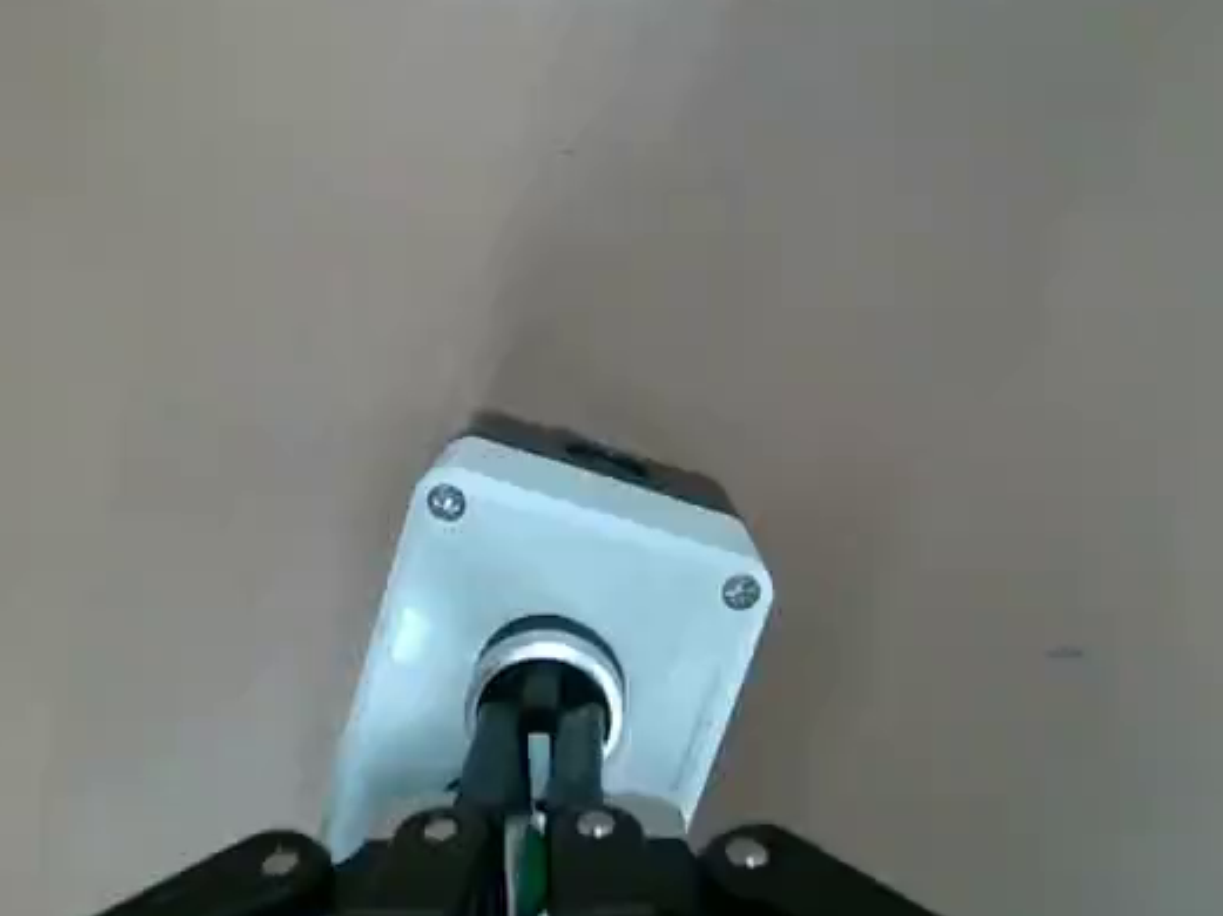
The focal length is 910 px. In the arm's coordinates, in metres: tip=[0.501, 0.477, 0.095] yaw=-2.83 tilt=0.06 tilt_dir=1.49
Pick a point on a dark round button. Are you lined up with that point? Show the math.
Dark round button: at (543, 672)
Where the gripper would land: (572, 578)
Offset right in the picture ≈ -0.001 m
Offset up in the picture ≈ 0.010 m (as if seen from straight overhead; perspective puts the point's pixel below the landing spot)
Picture right, in the arm's axes = (cos(yaw), sin(yaw)) = (cos(-2.83), sin(-2.83)) = (-0.952, -0.307)
Picture up, in the arm's axes = (-sin(yaw), cos(yaw)) = (0.307, -0.952)
Move = offset right × picture right + offset up × picture up = -0.001 × (-0.952, -0.307) + 0.010 × (0.307, -0.952) = (0.004, -0.009) m
Goal = tip + move = (0.501, 0.477) + (0.004, -0.009) = (0.505, 0.468) m
Length of the move = √(0.004² + (-0.009)²) = 0.010 m
Lined up (within 0.02 m)? 0.010 < 0.02, so yes
